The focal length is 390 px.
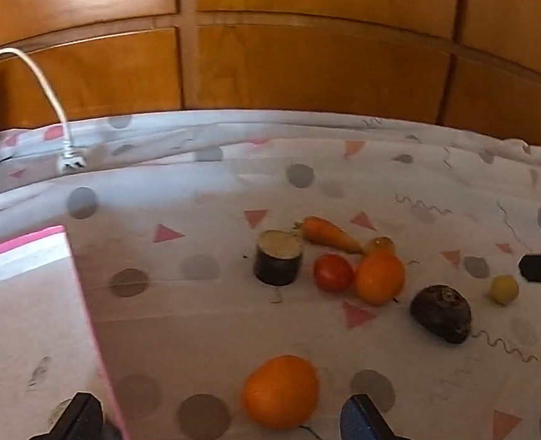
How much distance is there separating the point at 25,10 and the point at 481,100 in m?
0.68

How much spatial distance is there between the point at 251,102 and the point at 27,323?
1.311 ft

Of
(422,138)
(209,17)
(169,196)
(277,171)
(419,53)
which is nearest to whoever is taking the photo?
(169,196)

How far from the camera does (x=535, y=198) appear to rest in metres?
0.47

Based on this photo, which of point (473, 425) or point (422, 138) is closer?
point (473, 425)

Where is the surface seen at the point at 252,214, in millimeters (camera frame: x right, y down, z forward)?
(-17, -5, 360)

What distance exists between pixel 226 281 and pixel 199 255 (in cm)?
3.6

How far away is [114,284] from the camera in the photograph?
265 mm

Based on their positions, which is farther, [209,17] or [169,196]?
[209,17]

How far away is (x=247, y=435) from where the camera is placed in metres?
0.18

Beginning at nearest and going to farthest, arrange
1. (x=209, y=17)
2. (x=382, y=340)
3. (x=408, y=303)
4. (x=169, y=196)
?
(x=382, y=340) < (x=408, y=303) < (x=169, y=196) < (x=209, y=17)

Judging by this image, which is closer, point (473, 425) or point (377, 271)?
point (473, 425)

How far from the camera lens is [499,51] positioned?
0.51 meters

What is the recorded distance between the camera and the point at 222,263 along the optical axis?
298mm

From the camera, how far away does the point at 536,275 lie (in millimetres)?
205

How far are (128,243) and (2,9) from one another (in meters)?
0.38

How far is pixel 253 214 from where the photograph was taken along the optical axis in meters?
0.36

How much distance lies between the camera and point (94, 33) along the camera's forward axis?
1.379 ft

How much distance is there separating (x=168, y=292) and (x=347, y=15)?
1.395 ft

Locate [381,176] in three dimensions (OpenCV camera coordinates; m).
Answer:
(0.128, -0.053, 0.431)

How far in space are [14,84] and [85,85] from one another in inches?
4.12

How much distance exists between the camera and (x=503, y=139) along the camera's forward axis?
60.3 cm

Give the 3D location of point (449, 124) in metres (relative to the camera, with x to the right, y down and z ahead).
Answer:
(0.298, -0.169, 0.579)
